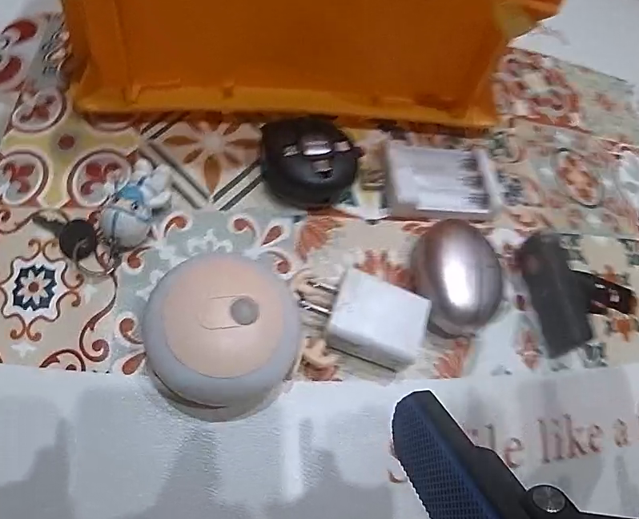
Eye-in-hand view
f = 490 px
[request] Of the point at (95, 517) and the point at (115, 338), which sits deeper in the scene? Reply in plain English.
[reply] When the point at (95, 517) and the point at (115, 338) are compared by camera distance, the farther is the point at (115, 338).
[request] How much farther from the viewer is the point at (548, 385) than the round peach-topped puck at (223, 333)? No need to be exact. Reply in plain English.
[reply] The range offset of the point at (548, 385) beyond the round peach-topped puck at (223, 333) is 6 cm.
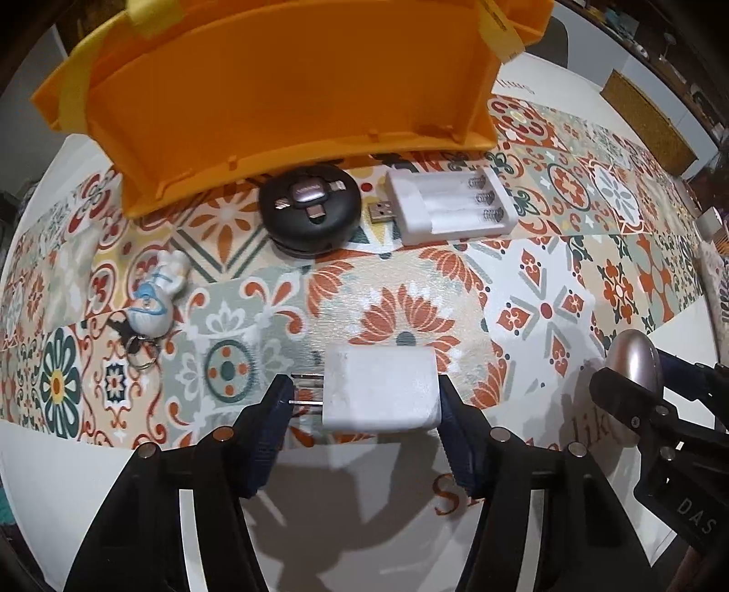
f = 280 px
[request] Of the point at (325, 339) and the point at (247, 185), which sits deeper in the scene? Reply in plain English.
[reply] When the point at (325, 339) and the point at (247, 185) are compared by camera distance, the farther is the point at (247, 185).
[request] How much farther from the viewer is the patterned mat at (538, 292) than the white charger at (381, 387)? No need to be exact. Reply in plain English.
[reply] The range offset of the patterned mat at (538, 292) beyond the white charger at (381, 387) is 5 cm.
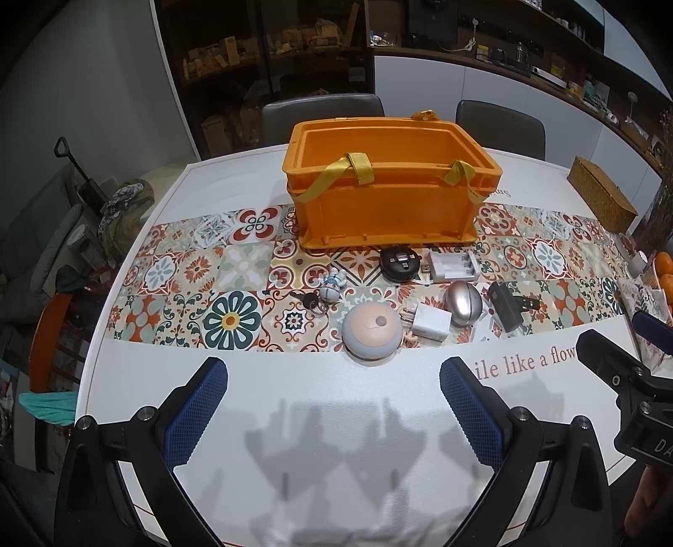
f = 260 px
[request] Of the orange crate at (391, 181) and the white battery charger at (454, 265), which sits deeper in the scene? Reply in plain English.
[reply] When the orange crate at (391, 181) and the white battery charger at (454, 265) are compared by camera distance, the farther is the white battery charger.
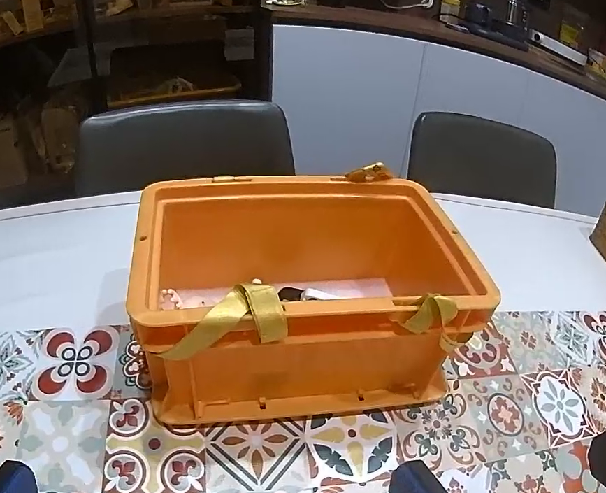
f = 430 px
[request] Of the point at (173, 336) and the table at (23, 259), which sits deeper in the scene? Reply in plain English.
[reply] When the point at (173, 336) and the table at (23, 259) are compared by camera distance, the farther is the table at (23, 259).
